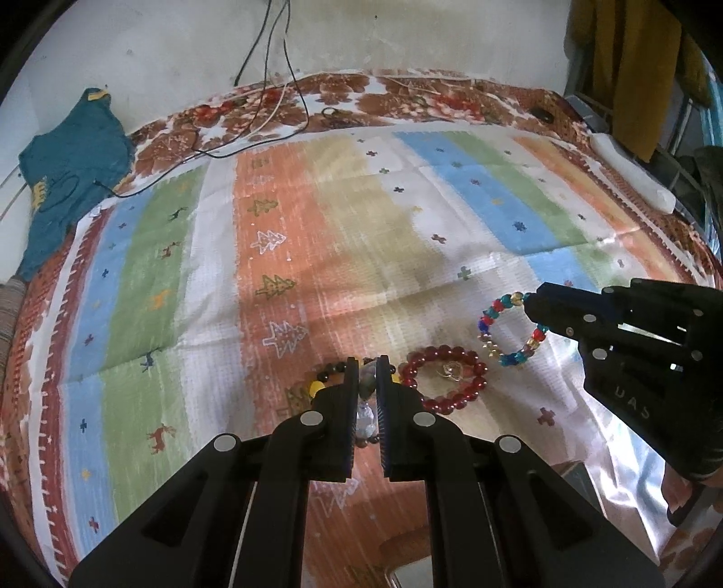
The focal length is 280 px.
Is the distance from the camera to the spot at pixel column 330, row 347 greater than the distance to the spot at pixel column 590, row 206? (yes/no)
No

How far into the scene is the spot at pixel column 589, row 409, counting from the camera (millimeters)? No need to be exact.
189

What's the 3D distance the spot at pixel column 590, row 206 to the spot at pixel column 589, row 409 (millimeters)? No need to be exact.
454

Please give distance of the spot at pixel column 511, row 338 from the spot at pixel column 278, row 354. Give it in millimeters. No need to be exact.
217

